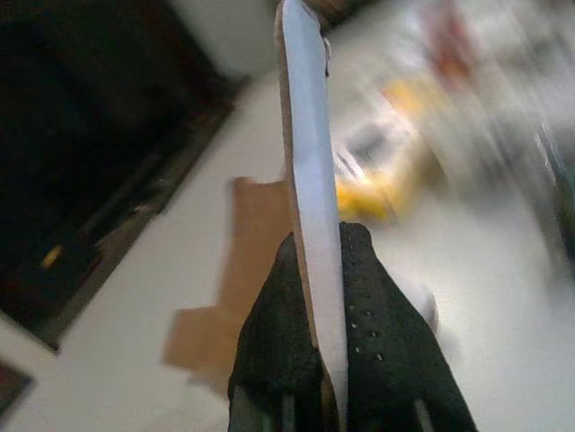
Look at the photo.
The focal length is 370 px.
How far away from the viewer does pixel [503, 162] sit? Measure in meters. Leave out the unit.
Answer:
0.249
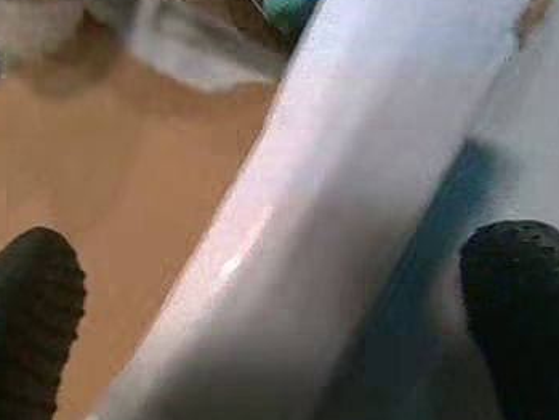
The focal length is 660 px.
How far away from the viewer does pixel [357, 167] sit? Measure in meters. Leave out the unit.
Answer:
0.086
